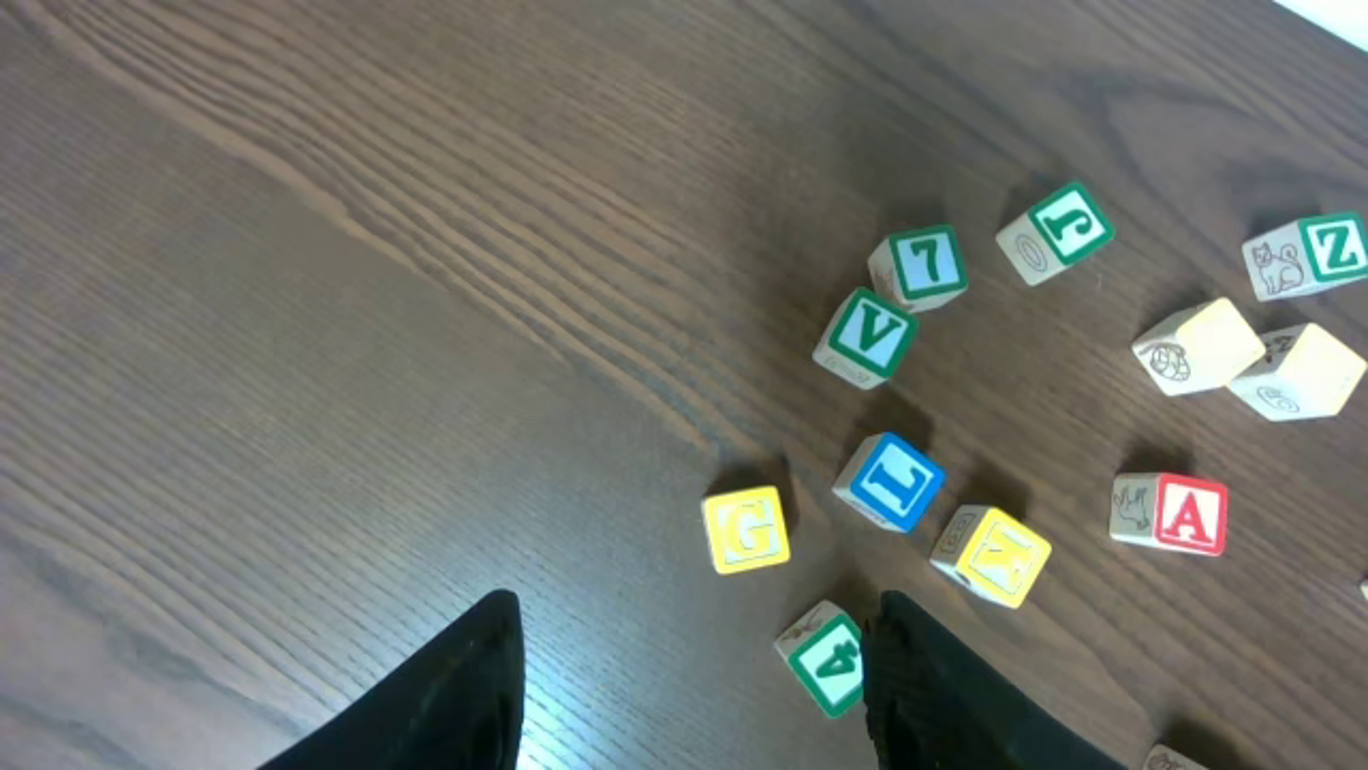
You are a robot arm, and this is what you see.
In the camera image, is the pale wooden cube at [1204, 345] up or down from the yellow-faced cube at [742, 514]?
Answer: up
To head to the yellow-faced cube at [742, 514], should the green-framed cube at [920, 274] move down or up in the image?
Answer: down
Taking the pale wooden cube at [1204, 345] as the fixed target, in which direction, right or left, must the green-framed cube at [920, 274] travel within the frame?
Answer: right
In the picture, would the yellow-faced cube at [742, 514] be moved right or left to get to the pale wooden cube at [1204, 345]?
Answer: right
